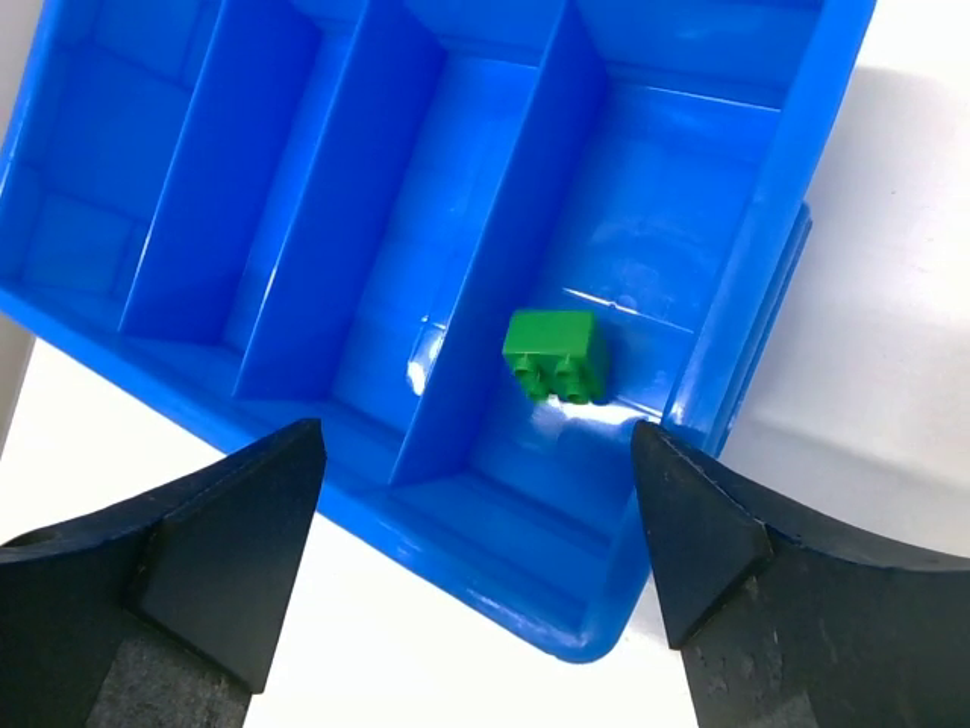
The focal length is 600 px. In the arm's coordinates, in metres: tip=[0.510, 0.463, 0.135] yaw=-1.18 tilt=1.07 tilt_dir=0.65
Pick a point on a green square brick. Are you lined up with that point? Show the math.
Green square brick: pixel (553, 349)
Spot straight below the gripper: (589, 440)
Offset right in the image ~ 0.000 m
Offset up in the image ~ 0.030 m
Image right, in the arm's axes = (cos(yaw), sin(yaw)) = (cos(-1.18), sin(-1.18)) = (0.381, -0.925)
Image up, in the arm's axes = (-sin(yaw), cos(yaw)) = (0.925, 0.381)
Move = offset right * image right + offset up * image up = 0.000 * (0.381, -0.925) + 0.030 * (0.925, 0.381) = (0.028, 0.011) m
Goal = tip + move = (0.510, 0.463) + (0.028, 0.011) = (0.538, 0.474) m
Distance to move = sqrt(0.028**2 + 0.011**2) = 0.030 m
Lined up (within 0.02 m)? 0.030 >= 0.02, so no
